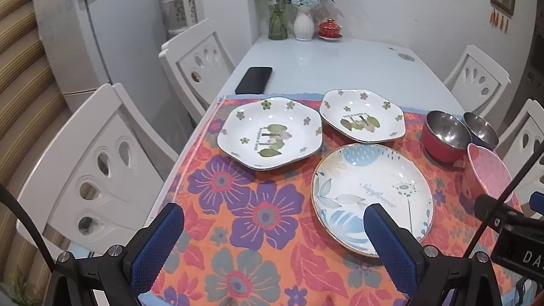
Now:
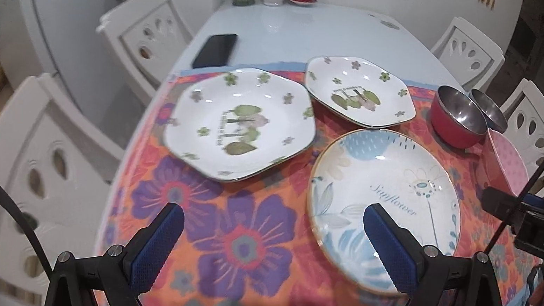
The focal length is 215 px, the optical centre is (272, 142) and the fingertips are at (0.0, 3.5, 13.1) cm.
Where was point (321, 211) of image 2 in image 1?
[320, 195]
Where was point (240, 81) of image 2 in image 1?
[273, 106]
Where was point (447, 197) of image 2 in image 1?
[424, 197]
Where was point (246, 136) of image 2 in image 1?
[274, 145]
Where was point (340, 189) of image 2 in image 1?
[337, 183]
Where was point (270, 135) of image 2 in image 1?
[291, 145]
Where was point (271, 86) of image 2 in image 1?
[295, 111]
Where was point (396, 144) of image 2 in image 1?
[384, 156]
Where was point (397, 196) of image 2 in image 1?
[381, 193]
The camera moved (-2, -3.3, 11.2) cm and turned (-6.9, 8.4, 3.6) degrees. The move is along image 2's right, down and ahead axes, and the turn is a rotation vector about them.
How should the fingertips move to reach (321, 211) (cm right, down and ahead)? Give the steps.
Match in image 1: (320, 195)
Lens distortion: small
With the camera's turn undone = (320, 195) rotated by (6.9, -8.4, -3.6) degrees = (289, 165)
Parallax in y = 165 - 211 = -46 px
Pixels from centre = 165 - 142 = 23 px
Depth = (focal length · move down - pixels from centre · move ahead) / parallax = (215 · (-3.3) - 23 · 11.2) / (-46) = (-709.5 - 257.6) / (-46) = -967.1 / (-46) = 21.0 cm
Right of the camera ≈ 5.0 cm
Down from the camera ≈ 7.0 cm
From the fingertips = (right, down, depth) - fingertips = (5.0, 7.0, 21.0) - (0.0, 3.5, 13.1) = (5.0, 3.5, 7.9) cm
Between the fingers? no
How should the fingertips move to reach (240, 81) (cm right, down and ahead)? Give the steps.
Match in image 1: (273, 106)
Lens distortion: small
With the camera's turn undone = (273, 106) rotated by (6.9, -8.4, -3.6) degrees = (238, 79)
Parallax in x = 238 - 240 = -2 px, too small to triangulate
Depth ≈ 32.3 cm
Right of the camera ≈ -4.9 cm
Down from the camera ≈ -9.6 cm
From the fingertips = (right, down, depth) - fingertips = (-4.9, -9.6, 32.3) - (0.0, 3.5, 13.1) = (-4.9, -13.1, 19.2) cm
Between the fingers? no
